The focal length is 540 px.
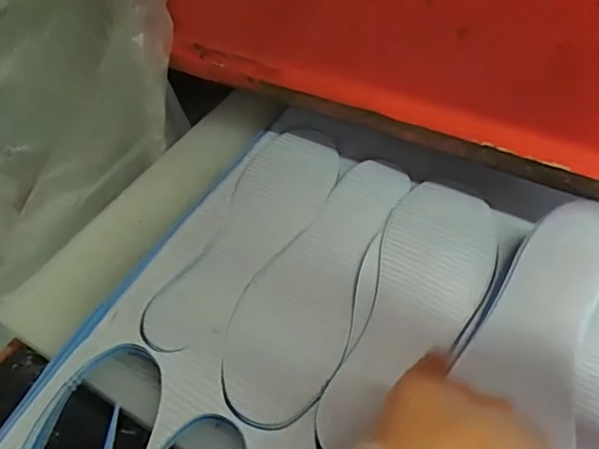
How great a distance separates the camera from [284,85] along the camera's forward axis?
20.56 inches

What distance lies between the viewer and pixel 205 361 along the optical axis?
408 millimetres

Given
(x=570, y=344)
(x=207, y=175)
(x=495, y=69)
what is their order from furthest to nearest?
(x=207, y=175) → (x=495, y=69) → (x=570, y=344)

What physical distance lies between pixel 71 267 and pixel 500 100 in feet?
1.33

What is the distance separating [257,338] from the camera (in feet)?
1.36

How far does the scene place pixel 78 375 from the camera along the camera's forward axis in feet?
1.38

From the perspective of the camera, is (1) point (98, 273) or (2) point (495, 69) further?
(1) point (98, 273)

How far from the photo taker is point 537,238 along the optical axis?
40.3 cm

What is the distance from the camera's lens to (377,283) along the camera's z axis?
439 mm

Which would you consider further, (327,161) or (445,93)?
(327,161)

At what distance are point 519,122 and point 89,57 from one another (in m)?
0.44

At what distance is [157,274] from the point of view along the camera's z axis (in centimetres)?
45.6

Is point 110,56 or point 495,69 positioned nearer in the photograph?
point 495,69

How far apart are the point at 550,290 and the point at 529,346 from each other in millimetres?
44

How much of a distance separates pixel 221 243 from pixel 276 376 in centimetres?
13.0

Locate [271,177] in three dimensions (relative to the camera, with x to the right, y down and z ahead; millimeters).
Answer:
(-27, -46, 525)

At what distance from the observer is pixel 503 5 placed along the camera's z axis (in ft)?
1.23

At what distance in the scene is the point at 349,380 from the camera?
0.39 m

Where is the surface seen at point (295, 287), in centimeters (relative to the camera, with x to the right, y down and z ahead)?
(-0.3, 5.1, 43.8)

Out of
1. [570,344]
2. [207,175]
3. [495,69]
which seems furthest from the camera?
[207,175]

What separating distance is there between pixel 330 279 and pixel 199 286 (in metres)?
0.11

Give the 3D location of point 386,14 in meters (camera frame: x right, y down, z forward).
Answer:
(0.071, -0.170, 0.433)

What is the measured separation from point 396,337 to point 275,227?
143 mm
